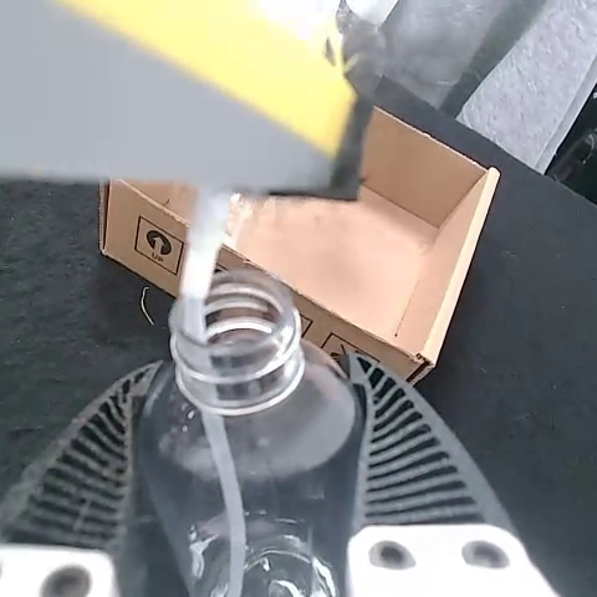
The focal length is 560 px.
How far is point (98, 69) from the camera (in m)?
0.07
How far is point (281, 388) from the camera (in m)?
0.09
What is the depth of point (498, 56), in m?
0.56
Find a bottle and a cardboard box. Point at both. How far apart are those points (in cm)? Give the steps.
Bottle: pixel (285, 403), depth: about 9.4 cm
Cardboard box: pixel (373, 268), depth: about 31.6 cm
Difference across the image: about 6.7 cm
Depth difference = 31.6 - 9.4 = 22.2 cm
Straight-line distance = sqrt(difference across the image^2 + depth difference^2) = sqrt(6.7^2 + 22.2^2) = 23.2 cm
